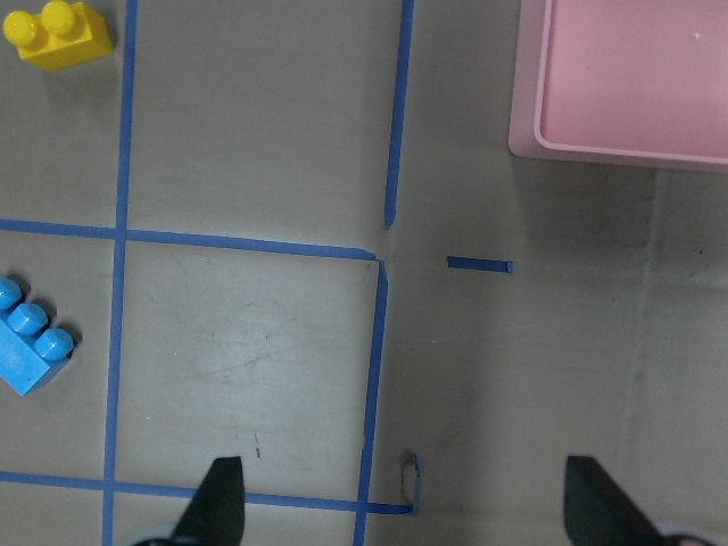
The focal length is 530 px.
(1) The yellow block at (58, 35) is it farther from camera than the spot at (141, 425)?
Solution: No.
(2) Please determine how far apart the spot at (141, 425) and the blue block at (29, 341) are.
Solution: About 12.3 cm apart.
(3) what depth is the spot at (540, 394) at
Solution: Approximately 49.0 cm.
